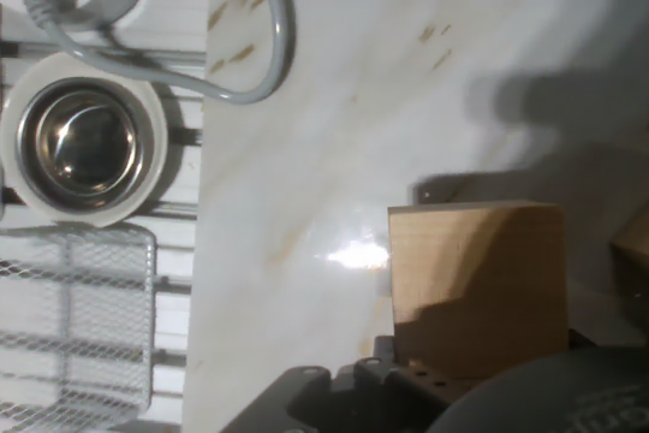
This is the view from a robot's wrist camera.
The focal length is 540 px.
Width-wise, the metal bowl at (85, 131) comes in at 0.081 m.
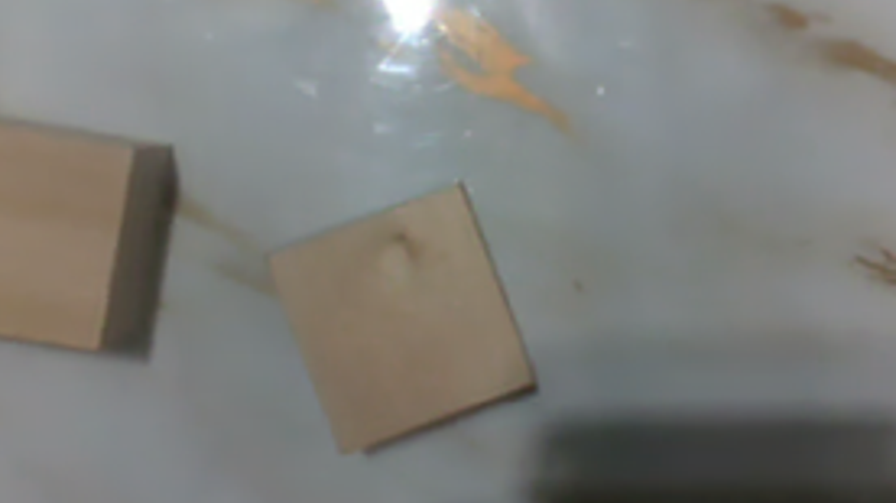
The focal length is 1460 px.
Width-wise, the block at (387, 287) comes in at 0.048 m.
